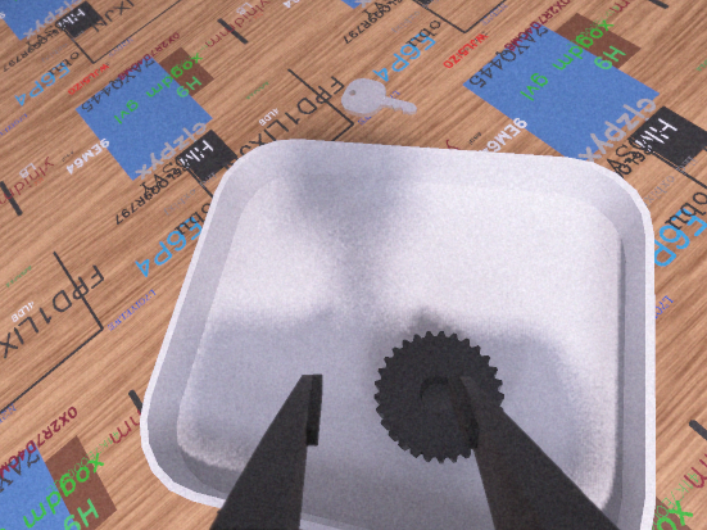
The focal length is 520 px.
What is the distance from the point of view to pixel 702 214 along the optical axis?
9.09 inches

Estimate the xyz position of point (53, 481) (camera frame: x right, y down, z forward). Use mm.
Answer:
(-135, 98, 232)

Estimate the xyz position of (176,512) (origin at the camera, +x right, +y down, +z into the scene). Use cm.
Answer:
(-7.5, 10.4, 21.8)

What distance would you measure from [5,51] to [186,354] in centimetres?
28.2

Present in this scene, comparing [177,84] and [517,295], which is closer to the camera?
[517,295]

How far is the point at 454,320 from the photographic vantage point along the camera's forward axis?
0.746ft

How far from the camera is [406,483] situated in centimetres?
20.5

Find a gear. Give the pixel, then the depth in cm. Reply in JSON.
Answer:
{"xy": [425, 372], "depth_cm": 20.3}

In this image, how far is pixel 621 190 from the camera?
214mm

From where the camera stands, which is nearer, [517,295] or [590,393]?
[590,393]

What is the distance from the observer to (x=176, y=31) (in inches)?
13.28

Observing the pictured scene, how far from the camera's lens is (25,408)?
0.815 feet

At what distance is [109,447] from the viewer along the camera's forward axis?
0.234 meters

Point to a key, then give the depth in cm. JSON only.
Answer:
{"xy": [371, 99], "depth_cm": 28.3}

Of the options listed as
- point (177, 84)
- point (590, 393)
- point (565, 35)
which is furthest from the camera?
point (177, 84)

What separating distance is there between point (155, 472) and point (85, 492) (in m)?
0.056

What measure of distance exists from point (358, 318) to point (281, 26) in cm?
19.9

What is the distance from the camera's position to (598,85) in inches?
10.50

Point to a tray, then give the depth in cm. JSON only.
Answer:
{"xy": [389, 273], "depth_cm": 24.1}
